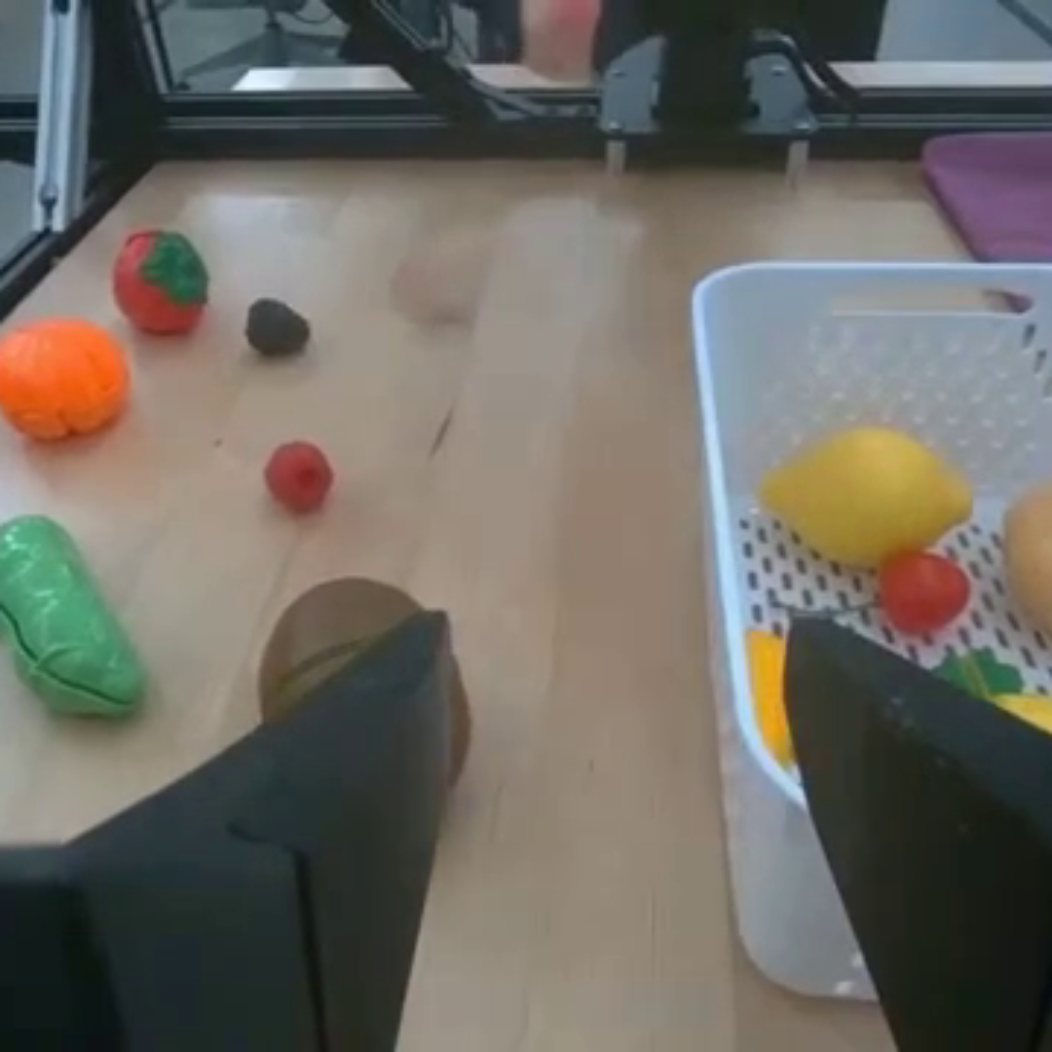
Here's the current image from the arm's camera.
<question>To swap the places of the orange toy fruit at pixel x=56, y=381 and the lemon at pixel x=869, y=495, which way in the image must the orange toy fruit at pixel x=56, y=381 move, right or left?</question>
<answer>right</answer>
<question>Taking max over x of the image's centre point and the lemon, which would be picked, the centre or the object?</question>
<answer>the object</answer>
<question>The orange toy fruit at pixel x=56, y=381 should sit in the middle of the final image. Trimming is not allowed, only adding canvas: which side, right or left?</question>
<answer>left</answer>
